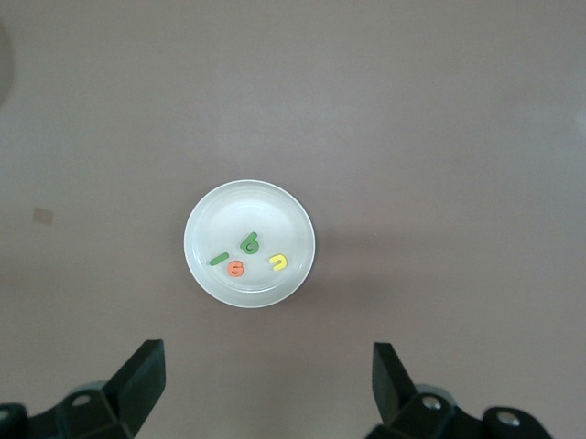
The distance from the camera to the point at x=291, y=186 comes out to 549 millimeters.
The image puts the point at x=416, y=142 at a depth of 539 millimeters.
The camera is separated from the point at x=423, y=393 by 109 millimeters.
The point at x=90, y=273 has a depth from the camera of 568 millimeters.
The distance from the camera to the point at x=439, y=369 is 583 millimeters.
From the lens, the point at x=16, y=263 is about 566 millimeters away.
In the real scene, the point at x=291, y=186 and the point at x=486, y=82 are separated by 331 millimeters, point to point.
